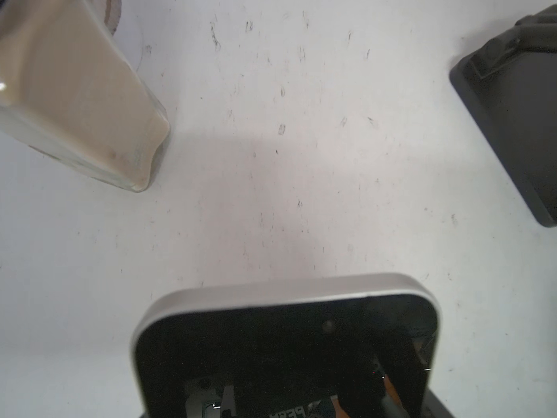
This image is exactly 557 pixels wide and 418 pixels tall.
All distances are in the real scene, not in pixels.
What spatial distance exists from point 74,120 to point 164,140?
0.071 m

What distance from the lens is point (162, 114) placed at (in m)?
0.151

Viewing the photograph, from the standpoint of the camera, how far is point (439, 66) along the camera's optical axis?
18.5 centimetres

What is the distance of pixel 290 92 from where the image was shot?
0.577 feet

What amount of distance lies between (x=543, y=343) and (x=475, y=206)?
0.088 metres

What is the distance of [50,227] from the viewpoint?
154 mm

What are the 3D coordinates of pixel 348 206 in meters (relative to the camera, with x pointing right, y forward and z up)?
(0.044, 0.163, 0.001)

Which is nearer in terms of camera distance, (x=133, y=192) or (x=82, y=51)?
(x=82, y=51)

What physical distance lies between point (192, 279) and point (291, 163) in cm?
8.7

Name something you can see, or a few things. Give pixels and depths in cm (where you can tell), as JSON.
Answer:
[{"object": "phone", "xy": [284, 345]}, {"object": "bottle", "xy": [43, 82], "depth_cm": 8.2}, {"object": "counter", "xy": [288, 139], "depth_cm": 16.9}, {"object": "black stand", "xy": [540, 139], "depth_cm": 16.9}]

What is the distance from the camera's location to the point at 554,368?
147 millimetres

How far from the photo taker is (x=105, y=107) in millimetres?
106

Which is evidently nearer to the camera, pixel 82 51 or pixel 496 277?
pixel 82 51

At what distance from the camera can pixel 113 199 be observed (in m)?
0.158

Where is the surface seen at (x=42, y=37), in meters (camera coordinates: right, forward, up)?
(-0.062, 0.078, 0.042)

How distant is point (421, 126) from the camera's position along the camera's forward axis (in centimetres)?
17.6

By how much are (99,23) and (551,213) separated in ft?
0.798

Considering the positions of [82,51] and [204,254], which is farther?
[204,254]
